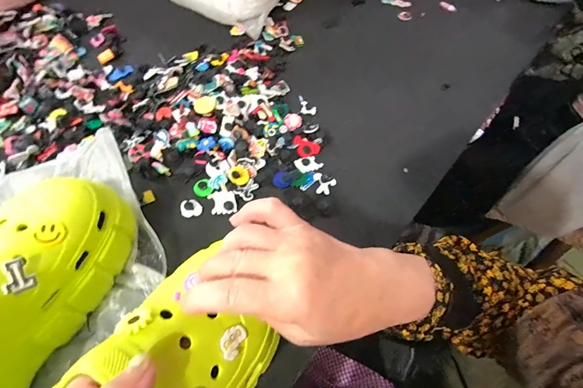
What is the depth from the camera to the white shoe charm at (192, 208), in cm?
37.7
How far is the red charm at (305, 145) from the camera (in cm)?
42.9
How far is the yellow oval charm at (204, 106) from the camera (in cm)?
44.2
